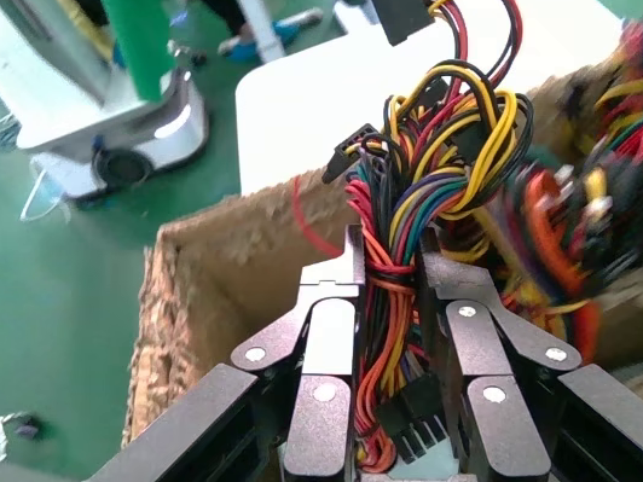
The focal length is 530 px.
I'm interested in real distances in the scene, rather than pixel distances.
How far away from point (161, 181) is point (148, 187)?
6.2 cm

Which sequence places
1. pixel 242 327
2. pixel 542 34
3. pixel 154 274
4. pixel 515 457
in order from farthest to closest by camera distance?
pixel 542 34 > pixel 242 327 > pixel 154 274 > pixel 515 457

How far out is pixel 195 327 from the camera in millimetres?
277

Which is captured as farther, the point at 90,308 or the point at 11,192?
the point at 11,192

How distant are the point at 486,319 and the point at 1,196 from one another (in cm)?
296.8

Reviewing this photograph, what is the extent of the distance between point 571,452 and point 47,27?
2.156m

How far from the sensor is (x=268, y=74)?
0.957m

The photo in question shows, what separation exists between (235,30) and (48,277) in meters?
1.452

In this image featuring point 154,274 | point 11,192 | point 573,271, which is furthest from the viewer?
point 11,192

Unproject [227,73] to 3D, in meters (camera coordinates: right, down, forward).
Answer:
(-0.475, -0.860, 2.721)

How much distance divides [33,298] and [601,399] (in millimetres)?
2288

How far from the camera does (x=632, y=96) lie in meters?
0.248

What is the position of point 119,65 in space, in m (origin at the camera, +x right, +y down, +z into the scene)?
(-0.841, -0.732, 2.241)

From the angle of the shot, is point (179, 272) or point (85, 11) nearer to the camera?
point (179, 272)

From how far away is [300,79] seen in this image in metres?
0.908

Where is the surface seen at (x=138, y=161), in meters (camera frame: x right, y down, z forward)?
(-0.743, -0.326, 2.197)

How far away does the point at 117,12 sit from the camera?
4.375 feet

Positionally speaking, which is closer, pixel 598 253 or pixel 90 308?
pixel 598 253

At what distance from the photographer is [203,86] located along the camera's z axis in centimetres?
269.3

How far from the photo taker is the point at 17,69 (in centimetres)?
189.6

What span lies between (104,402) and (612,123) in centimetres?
169.5

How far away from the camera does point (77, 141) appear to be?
2110 mm

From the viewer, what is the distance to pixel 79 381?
5.687ft
